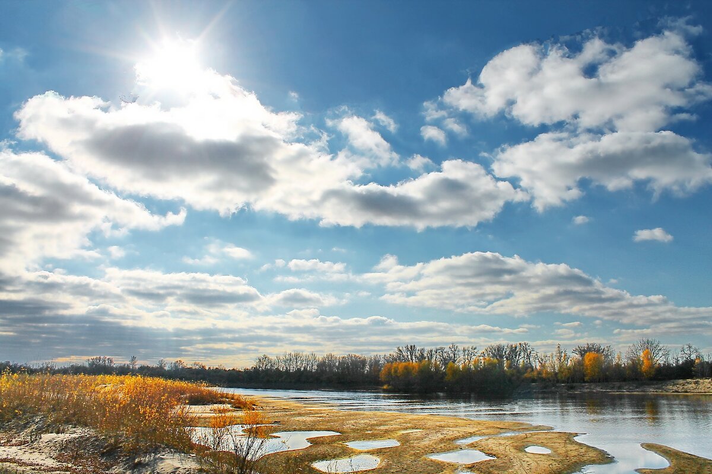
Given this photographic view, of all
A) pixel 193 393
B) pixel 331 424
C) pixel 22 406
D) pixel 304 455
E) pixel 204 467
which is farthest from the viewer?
pixel 193 393

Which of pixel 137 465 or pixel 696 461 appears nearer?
pixel 137 465

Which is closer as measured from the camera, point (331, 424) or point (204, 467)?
point (204, 467)

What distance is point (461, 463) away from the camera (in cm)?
2153

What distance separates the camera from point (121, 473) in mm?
17844

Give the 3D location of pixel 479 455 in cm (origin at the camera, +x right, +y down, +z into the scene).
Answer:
(597, 1061, 2344)

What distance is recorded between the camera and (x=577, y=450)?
83.5 feet

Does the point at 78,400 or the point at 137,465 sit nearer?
the point at 137,465

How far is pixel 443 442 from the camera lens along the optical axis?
26.4 metres

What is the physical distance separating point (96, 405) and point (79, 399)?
2283mm

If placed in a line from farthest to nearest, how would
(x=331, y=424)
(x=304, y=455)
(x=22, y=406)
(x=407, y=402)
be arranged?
(x=407, y=402), (x=331, y=424), (x=22, y=406), (x=304, y=455)

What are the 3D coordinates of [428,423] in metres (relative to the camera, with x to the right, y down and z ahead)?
(5.31, 13.67, 35.28)

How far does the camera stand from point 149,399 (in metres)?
24.5

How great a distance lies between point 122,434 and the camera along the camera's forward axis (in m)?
20.9

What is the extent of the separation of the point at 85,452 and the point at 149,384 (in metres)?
14.2

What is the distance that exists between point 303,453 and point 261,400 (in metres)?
46.4

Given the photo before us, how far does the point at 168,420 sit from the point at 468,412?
42173 mm

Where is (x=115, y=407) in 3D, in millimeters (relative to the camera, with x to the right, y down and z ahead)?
(-11642, 8304, 23438)

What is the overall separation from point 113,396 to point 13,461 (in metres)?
7.41

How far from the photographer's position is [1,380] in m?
32.2

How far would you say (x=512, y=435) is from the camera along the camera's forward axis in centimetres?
3025

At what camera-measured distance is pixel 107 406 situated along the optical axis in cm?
2398

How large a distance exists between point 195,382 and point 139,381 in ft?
74.8
